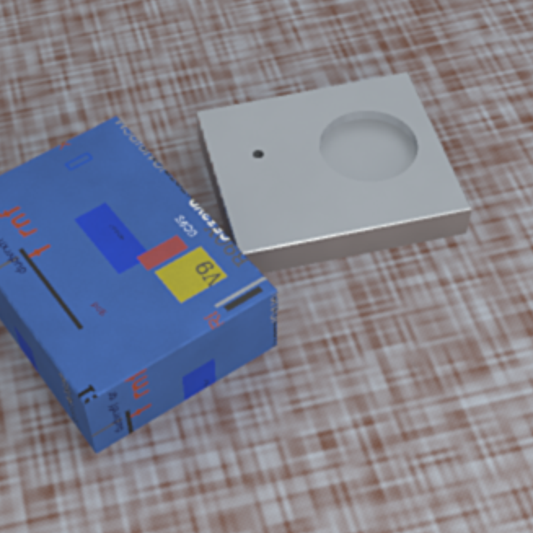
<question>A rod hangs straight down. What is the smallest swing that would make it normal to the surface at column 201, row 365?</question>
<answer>Approximately 90°</answer>
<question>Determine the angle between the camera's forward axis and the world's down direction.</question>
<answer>Approximately 38°</answer>
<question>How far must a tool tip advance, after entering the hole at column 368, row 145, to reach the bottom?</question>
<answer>Approximately 0.5 cm</answer>
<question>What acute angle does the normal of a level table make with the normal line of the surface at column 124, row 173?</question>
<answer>Approximately 0°</answer>
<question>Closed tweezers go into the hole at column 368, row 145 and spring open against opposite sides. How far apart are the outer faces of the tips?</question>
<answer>Approximately 4.2 cm</answer>
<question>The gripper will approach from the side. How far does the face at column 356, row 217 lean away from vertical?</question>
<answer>Approximately 90°</answer>
